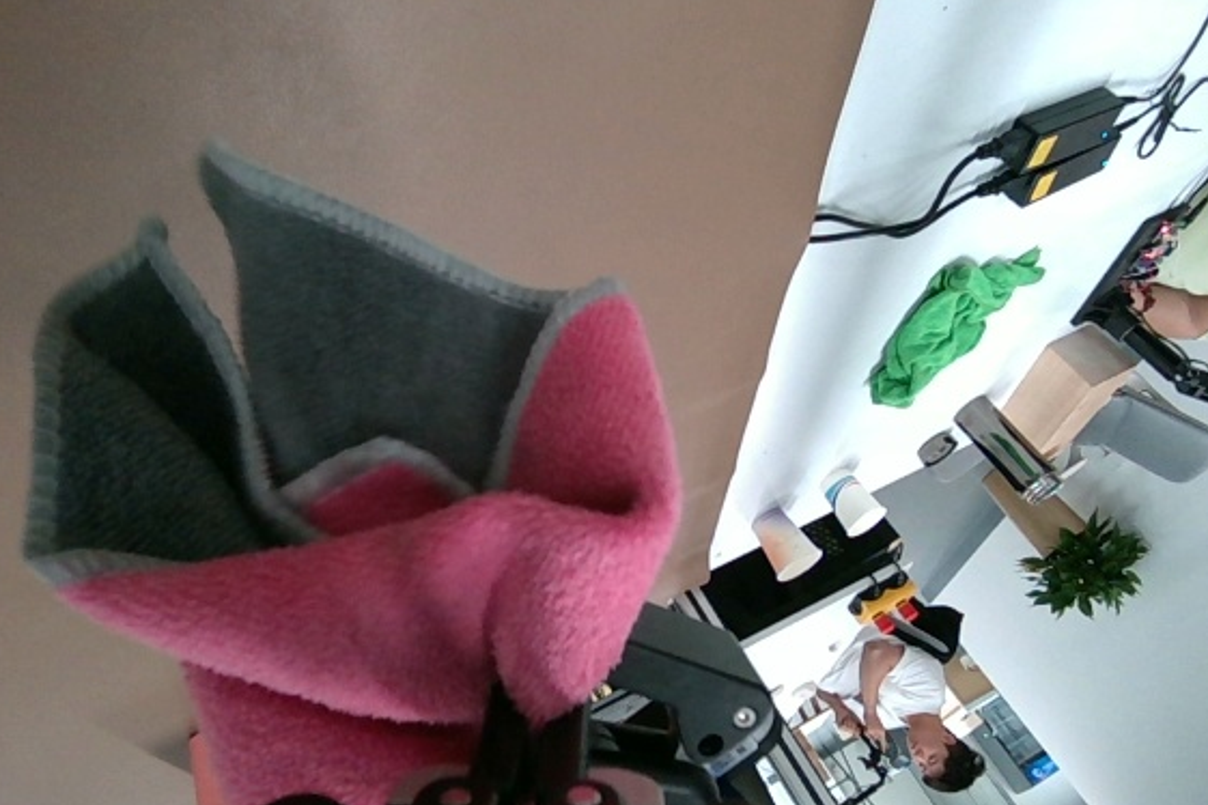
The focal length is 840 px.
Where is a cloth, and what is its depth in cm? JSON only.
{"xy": [367, 500], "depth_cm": 18.3}
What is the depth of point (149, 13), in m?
0.349
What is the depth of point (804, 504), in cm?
126.6
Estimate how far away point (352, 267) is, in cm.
17.0
